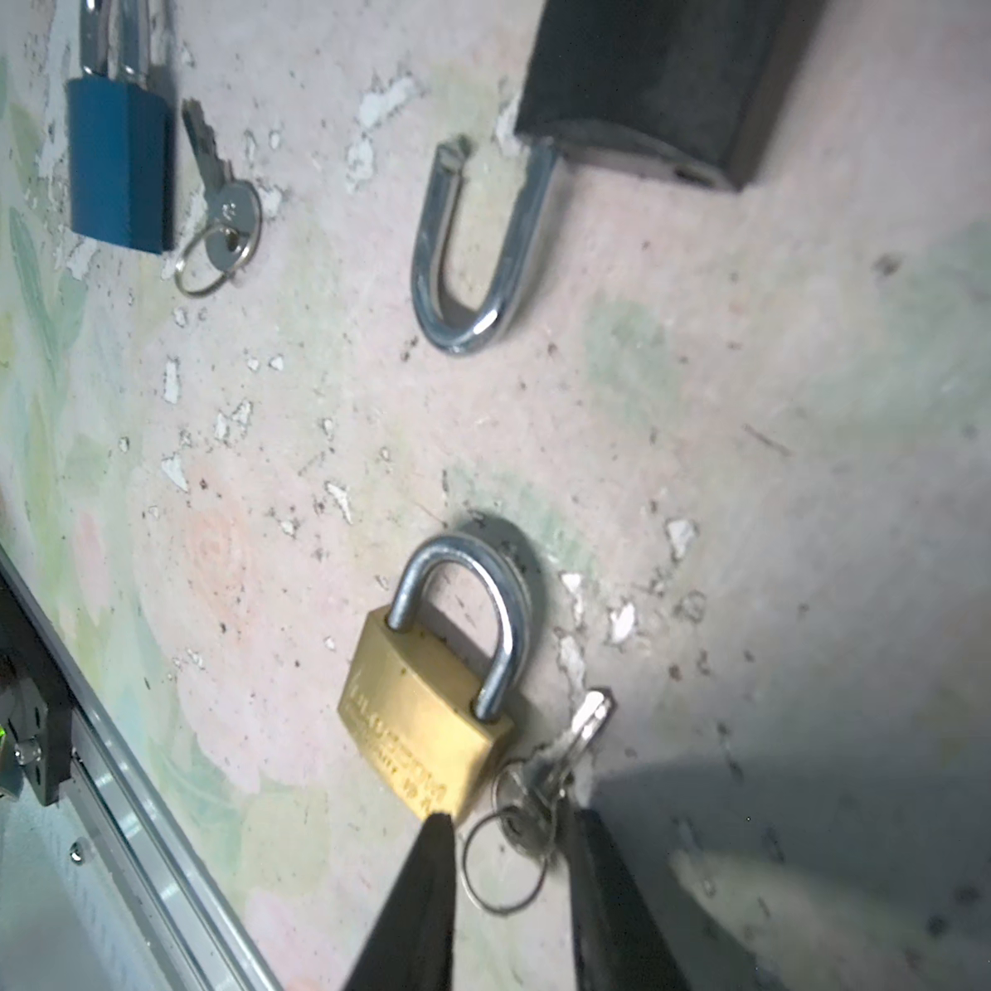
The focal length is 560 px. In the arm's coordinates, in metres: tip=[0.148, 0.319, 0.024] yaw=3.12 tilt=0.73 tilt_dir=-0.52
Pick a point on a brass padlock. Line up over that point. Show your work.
Brass padlock: pixel (428, 716)
Where the gripper would land: (528, 814)
Error right in the image ≈ -0.016 m
Error up in the image ≈ 0.016 m
Image right, in the arm's axes = (cos(yaw), sin(yaw)) = (cos(3.12), sin(3.12)) = (-1.000, 0.022)
Image up, in the arm's axes = (-sin(yaw), cos(yaw)) = (-0.022, -1.000)
Move = error right · image right + error up · image up = -0.016 · (-1.000, 0.022) + 0.016 · (-0.022, -1.000) = (0.016, -0.016) m
Target = tip + move = (0.148, 0.319) + (0.016, -0.016) = (0.164, 0.303) m
Distance to move = √(0.016² + (-0.016)²) = 0.023 m
Lined up already (within 0.02 m)? 0.023 ≥ 0.02, so no
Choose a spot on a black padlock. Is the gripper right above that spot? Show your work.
Black padlock: pixel (643, 85)
Where the gripper would land: (528, 814)
Error right in the image ≈ 0.024 m
Error up in the image ≈ 0.100 m
Image right, in the arm's axes = (cos(yaw), sin(yaw)) = (cos(3.12), sin(3.12)) = (-1.000, 0.022)
Image up, in the arm's axes = (-sin(yaw), cos(yaw)) = (-0.022, -1.000)
Move = error right · image right + error up · image up = 0.024 · (-1.000, 0.022) + 0.100 · (-0.022, -1.000) = (-0.026, -0.099) m
Target = tip + move = (0.148, 0.319) + (-0.026, -0.099) = (0.122, 0.220) m
Distance to move = √((-0.026)² + (-0.099)²) = 0.102 m
Lined up (within 0.02 m)? 0.102 ≥ 0.02, so no
